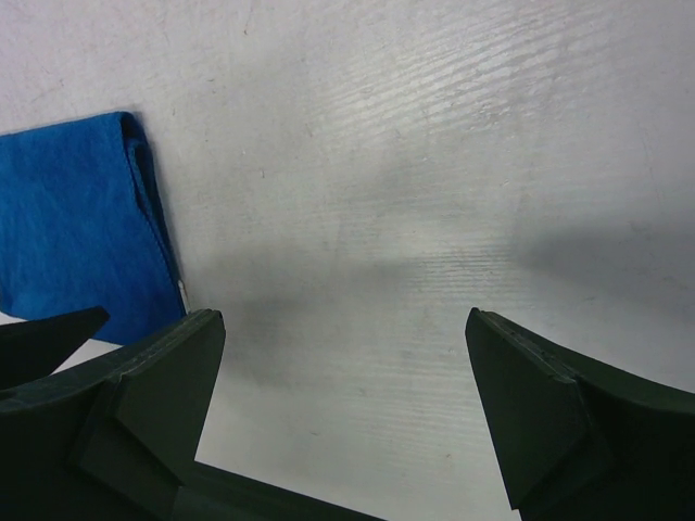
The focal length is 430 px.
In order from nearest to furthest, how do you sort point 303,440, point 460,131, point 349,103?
point 460,131, point 349,103, point 303,440

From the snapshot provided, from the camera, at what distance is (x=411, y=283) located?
201 mm

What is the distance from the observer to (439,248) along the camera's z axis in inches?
7.39

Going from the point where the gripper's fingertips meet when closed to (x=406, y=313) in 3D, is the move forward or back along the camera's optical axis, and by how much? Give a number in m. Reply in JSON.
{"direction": "forward", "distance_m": 0.058}

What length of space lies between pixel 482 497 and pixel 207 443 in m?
0.221

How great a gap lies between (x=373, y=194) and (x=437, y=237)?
0.035 meters

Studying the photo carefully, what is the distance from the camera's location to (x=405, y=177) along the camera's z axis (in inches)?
7.31

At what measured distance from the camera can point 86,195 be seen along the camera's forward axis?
0.307m

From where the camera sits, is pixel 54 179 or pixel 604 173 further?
pixel 54 179

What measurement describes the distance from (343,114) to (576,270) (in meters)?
0.116

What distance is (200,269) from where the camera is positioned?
0.279 m

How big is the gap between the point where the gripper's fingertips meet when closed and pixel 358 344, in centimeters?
8.5

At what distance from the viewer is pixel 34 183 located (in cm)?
33.8

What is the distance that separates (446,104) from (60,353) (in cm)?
27.1

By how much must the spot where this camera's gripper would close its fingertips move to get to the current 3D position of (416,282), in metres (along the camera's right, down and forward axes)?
(0.036, -0.008, 0.050)

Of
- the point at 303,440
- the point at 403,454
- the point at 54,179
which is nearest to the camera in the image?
the point at 403,454

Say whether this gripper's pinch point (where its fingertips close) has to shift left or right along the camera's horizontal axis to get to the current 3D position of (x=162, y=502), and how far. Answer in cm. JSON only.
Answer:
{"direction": "left", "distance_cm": 4.0}

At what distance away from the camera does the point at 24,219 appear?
1.215 feet

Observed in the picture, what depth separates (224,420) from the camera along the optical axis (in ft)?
1.048

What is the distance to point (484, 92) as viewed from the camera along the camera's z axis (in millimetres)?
158

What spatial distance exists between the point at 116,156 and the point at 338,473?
24.5 cm

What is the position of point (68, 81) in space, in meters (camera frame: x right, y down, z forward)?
(-0.189, -0.121, 0.290)

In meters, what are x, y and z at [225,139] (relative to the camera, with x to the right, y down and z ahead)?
(-0.065, -0.065, 0.233)

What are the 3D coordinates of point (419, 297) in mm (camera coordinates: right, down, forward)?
(35, 18, 201)

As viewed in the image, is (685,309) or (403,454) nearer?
(685,309)

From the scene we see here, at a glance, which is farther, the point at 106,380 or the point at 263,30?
the point at 263,30

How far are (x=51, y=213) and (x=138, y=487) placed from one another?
13.09 inches
